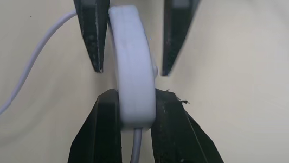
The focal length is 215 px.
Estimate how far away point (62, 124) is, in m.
0.173
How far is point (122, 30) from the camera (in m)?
0.085
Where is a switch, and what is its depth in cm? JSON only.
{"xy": [132, 69], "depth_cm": 7.7}
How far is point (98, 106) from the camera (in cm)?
7.4
